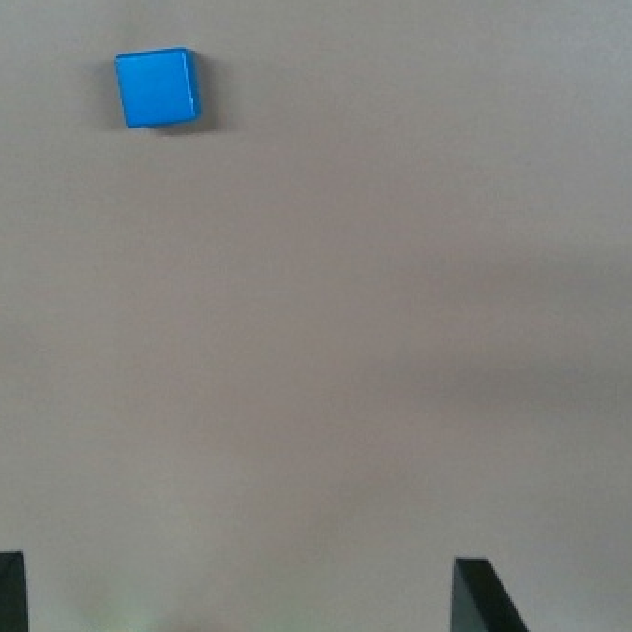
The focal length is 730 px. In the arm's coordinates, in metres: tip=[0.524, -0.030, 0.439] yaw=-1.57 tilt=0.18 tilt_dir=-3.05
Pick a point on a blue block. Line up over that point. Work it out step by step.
Blue block: pixel (160, 87)
Going straight down, the gripper lands at: (266, 223)
Gap right in the image: about -0.071 m
Gap up in the image: about 0.106 m
Image right, in the arm's axes = (cos(yaw), sin(yaw)) = (cos(-1.57), sin(-1.57)) = (0.001, -1.000)
Image up, in the arm's axes = (-sin(yaw), cos(yaw)) = (1.000, 0.001)
Move = gap right * image right + gap up * image up = -0.071 * (0.001, -1.000) + 0.106 * (1.000, 0.001) = (0.106, 0.071) m
Target = tip + move = (0.524, -0.030) + (0.106, 0.071) = (0.630, 0.041) m
Length of the move = sqrt(0.106^2 + 0.071^2) = 0.128 m
Lined up to begin with (within 0.02 m)? 0.128 >= 0.02, so no
